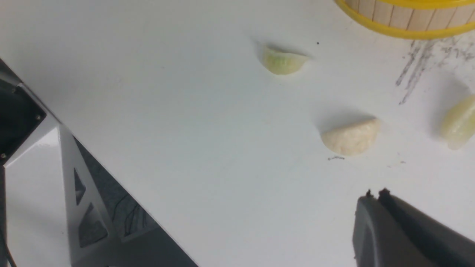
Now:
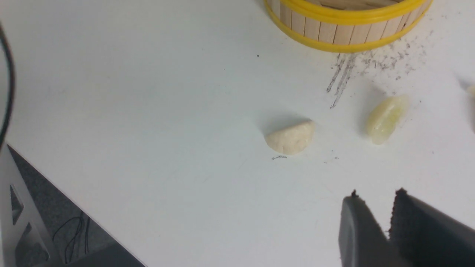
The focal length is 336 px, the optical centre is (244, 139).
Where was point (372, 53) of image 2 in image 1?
[454, 40]
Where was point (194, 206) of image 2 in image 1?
[244, 204]
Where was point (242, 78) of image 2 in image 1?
[299, 69]
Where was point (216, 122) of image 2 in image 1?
[269, 117]
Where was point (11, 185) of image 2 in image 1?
[75, 168]
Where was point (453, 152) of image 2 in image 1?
out of view
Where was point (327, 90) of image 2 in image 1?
[397, 83]
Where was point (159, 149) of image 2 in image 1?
[210, 143]
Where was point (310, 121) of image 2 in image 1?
[374, 120]
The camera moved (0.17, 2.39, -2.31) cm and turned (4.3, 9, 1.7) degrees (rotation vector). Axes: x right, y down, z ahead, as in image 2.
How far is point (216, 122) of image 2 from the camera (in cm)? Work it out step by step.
In image 1: (269, 117)
Lens distortion: small
Corrected for the turn = (269, 117) rotated by (-4.3, -9, -1.7) degrees = (216, 142)
Parallax in y = 142 - 122 = 20 px
Pixels from centre = 142 - 139 = 3 px
Depth = (focal length · move down - pixels from centre · move ahead) / parallax = (336 · 2.39 - 3 · (-2.31)) / 20 = (803.04 - (-6.93)) / 20 = 809.97 / 20 = 40.5 cm
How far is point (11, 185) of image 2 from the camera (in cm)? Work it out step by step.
In image 1: (75, 168)
Lens distortion: small
Corrected for the turn = (75, 168) rotated by (-4.3, -9, -1.7) degrees = (2, 204)
Parallax in y = 204 - 185 = 19 px
Pixels from centre = 204 - 139 = 65 px
Depth = (focal length · move down - pixels from centre · move ahead) / parallax = (336 · 2.39 - 65 · (-2.31)) / 19 = (803.04 - (-150.15)) / 19 = 953.19 / 19 = 50.2 cm
